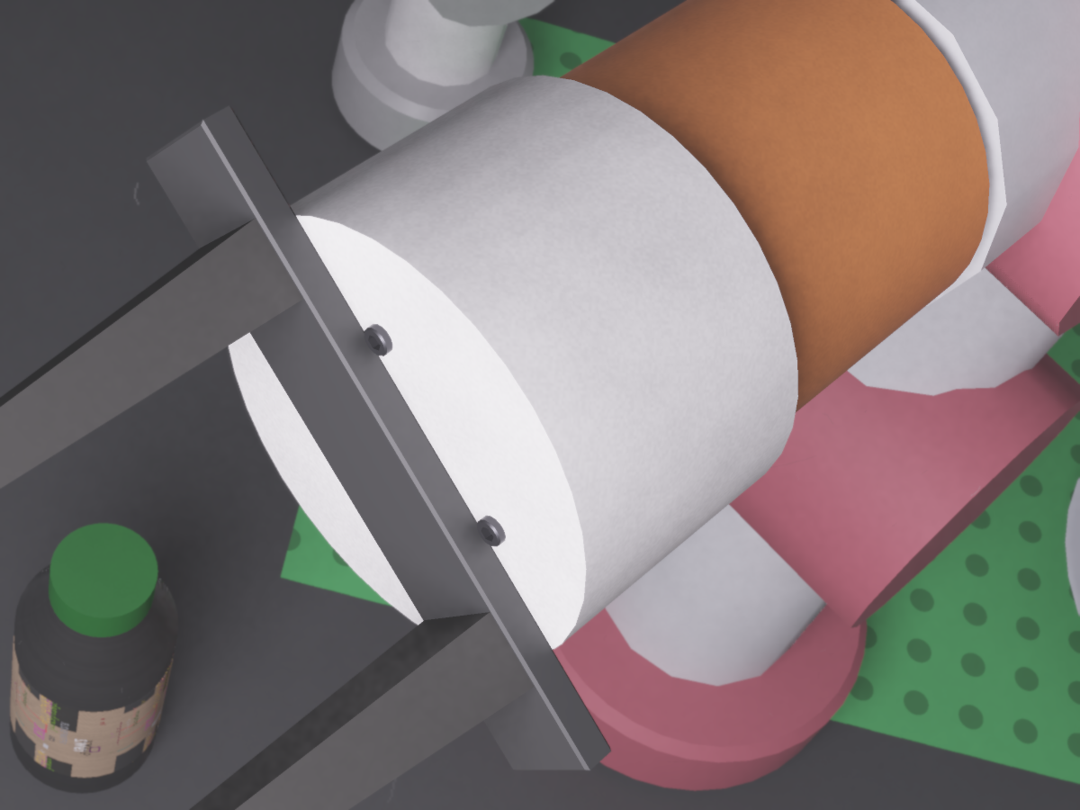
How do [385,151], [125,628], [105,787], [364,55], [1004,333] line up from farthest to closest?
[364,55] > [105,787] > [125,628] > [1004,333] > [385,151]

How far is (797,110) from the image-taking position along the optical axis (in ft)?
1.06

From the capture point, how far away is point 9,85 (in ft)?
2.59

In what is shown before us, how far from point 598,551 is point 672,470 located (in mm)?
18

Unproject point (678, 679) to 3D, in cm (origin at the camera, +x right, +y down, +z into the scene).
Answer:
(4.8, 9.5, 68.3)

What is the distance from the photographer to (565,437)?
11.09 inches

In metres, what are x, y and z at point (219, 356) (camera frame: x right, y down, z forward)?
(-0.121, -0.018, 0.747)

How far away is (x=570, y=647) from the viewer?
67.9cm

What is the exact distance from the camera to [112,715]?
0.60m

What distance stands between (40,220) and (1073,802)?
0.45 m

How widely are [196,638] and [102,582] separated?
0.13 m

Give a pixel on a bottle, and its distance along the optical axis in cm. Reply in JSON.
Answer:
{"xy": [91, 661], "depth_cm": 57.4}

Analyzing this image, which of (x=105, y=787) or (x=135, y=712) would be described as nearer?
(x=135, y=712)

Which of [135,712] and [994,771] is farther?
[994,771]

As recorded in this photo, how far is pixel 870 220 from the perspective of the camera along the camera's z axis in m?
0.33

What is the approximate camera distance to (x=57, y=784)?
64.3 centimetres

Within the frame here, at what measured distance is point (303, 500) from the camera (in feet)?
1.13

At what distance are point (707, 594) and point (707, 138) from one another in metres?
0.34
